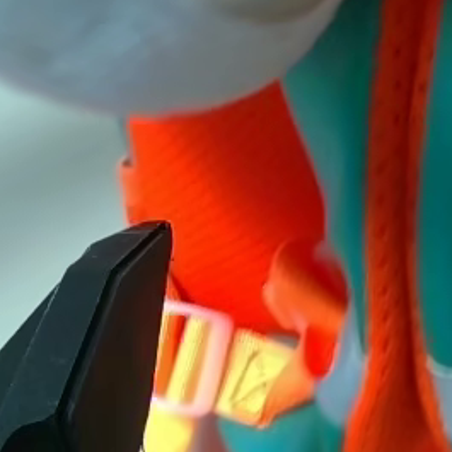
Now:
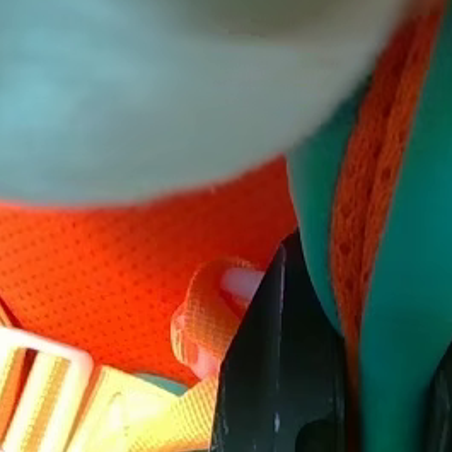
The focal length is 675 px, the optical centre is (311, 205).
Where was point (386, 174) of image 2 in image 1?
moved
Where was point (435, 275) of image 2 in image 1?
moved
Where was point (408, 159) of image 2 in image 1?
moved
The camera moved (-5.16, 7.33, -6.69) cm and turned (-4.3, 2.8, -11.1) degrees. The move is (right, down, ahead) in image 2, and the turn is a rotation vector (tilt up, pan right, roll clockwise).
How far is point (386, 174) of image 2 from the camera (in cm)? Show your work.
In image 1: it moved, so can't triangulate
Estimated depth ~ 7.4 cm
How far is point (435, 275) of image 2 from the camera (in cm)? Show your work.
In image 1: it moved, so can't triangulate
Estimated depth ~ 7.9 cm
